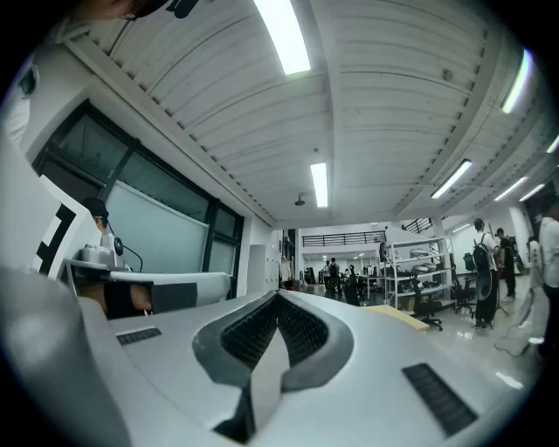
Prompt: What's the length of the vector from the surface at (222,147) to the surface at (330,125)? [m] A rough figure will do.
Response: Approx. 1.40 m

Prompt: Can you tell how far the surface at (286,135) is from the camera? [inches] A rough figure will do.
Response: Approx. 56 in

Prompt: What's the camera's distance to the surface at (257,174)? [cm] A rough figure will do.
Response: Approx. 212 cm

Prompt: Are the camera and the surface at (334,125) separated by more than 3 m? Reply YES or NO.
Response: NO

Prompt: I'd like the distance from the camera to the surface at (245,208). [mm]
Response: Approx. 2723 mm

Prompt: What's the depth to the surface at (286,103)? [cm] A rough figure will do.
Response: Approx. 105 cm

